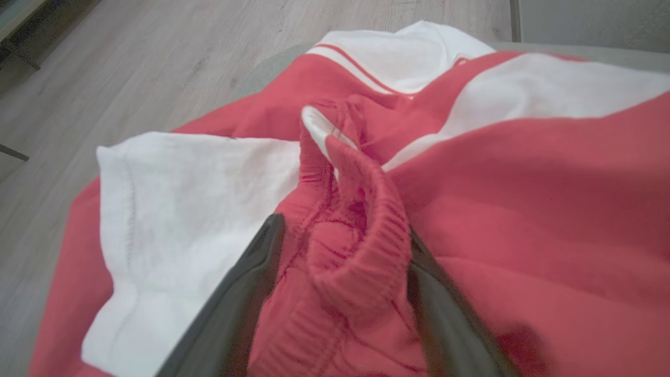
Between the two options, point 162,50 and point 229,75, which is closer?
point 229,75

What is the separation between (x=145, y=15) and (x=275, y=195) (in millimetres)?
1507

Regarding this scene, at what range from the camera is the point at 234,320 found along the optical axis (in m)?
0.064

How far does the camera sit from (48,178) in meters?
0.750

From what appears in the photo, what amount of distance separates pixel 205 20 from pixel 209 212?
1233mm

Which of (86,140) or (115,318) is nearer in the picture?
(115,318)

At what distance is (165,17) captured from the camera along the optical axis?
3.517 feet

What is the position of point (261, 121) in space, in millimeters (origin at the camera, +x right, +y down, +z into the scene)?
(-44, -47, 154)

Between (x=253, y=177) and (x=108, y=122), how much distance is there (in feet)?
3.318

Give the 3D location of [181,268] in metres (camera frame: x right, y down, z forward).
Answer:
(-0.084, 0.038, 0.138)

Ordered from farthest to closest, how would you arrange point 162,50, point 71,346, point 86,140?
point 162,50, point 86,140, point 71,346

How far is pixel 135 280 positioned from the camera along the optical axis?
0.133 meters

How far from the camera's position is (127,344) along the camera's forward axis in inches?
4.76

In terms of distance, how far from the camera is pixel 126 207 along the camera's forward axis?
0.135 metres

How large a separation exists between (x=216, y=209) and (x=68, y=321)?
0.306 ft

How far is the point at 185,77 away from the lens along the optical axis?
874mm

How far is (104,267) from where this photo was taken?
0.443 ft

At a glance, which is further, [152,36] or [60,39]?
[60,39]

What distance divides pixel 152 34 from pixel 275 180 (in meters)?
1.325

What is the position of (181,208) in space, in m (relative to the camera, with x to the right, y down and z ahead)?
(-0.085, 0.005, 0.140)

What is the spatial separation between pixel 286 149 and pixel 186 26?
1.242 metres

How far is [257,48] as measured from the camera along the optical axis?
0.893m

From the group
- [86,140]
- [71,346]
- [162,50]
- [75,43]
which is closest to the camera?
[71,346]
